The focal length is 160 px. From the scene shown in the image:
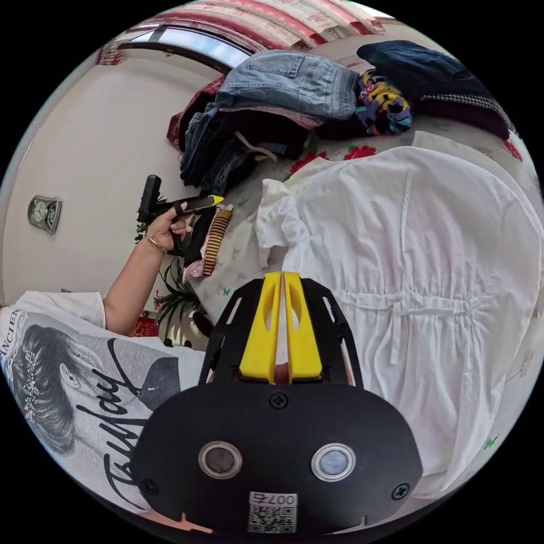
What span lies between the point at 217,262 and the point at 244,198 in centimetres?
30.4

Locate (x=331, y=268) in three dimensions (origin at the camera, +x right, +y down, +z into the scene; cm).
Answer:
(10.2, -1.4, 26.6)

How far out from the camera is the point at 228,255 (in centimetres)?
58.3

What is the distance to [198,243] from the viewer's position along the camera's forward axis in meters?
0.65

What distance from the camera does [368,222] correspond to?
23.1 cm

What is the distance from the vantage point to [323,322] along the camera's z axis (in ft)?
0.25

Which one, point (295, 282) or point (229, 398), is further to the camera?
point (295, 282)

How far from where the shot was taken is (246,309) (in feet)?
0.28

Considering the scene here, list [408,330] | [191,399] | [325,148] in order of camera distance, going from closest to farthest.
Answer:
[191,399]
[408,330]
[325,148]

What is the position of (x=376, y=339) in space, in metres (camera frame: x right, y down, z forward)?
(0.148, 0.089, 0.189)

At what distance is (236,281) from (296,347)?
0.45m

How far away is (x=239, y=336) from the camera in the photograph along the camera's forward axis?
73 millimetres

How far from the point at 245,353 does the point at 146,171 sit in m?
1.73

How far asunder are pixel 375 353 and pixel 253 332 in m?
0.21

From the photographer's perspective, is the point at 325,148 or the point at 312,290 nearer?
the point at 312,290

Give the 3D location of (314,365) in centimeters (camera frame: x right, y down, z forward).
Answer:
(1.8, 3.7, 5.9)

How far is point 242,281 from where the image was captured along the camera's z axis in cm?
47.4

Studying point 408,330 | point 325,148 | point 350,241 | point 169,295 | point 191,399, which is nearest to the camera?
point 191,399

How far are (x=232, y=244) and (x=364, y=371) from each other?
1.846ft

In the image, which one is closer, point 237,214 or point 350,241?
point 350,241

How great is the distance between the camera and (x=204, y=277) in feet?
2.23

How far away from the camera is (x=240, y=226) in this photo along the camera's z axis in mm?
580
